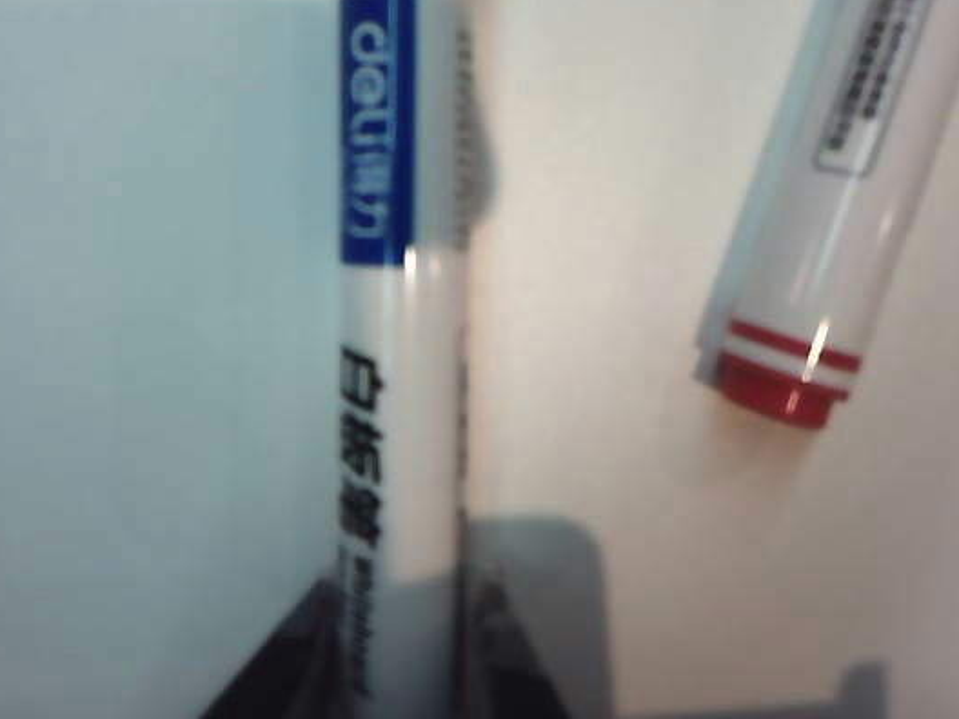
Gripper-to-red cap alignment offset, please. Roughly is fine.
Right by 0.04 metres, then up by 0.02 metres.
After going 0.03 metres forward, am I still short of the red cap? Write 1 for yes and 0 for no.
0
